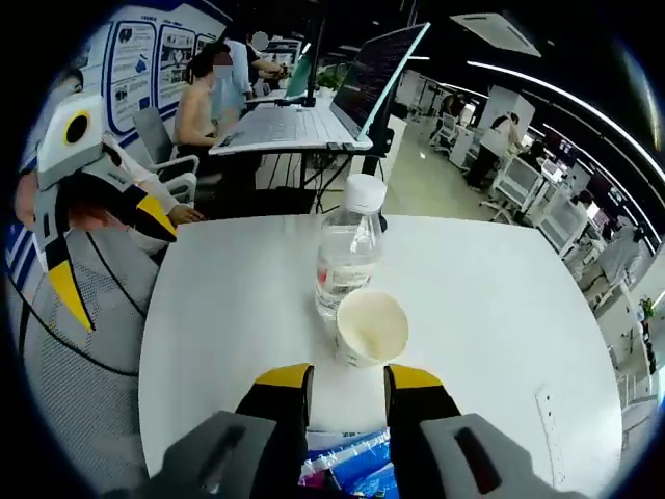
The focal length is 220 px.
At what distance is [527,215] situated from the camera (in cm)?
233.4

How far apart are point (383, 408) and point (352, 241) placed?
7.35 inches

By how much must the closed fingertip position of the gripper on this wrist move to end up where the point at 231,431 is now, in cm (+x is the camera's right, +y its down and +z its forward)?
(-4.6, -0.2, -8.1)

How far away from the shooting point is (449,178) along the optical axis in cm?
280.0

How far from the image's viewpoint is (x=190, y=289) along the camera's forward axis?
26.0 centimetres

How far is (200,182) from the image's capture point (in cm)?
111.6

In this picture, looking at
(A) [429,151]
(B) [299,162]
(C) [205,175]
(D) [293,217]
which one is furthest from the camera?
(A) [429,151]

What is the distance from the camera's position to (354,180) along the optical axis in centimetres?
15.7

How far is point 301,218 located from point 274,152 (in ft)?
0.442

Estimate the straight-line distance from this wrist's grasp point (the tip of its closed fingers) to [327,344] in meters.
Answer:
0.132

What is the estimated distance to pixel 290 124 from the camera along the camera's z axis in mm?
368

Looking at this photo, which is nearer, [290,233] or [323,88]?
[290,233]

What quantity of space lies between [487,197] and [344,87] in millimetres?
3201

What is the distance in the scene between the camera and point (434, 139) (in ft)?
11.471

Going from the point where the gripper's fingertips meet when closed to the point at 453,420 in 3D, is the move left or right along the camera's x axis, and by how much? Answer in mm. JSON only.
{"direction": "right", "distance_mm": 21}

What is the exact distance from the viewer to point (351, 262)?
0.617ft

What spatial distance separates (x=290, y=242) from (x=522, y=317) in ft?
1.542

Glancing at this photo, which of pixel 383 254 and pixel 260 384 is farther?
pixel 383 254

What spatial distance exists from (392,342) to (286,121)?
1.487 ft

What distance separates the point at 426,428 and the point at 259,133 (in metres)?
0.425

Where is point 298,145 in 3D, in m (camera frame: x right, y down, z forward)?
(-0.068, -0.180, 0.301)

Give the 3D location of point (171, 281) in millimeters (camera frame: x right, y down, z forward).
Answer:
(-260, 30, 260)

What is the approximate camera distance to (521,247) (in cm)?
50.0

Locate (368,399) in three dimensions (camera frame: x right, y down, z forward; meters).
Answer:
(0.029, 0.155, 0.210)

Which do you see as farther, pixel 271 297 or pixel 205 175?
pixel 205 175

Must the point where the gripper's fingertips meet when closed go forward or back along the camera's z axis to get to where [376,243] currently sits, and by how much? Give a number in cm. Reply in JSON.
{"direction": "forward", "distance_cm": 6.5}

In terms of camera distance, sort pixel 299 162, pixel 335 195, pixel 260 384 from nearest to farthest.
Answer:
pixel 260 384
pixel 299 162
pixel 335 195
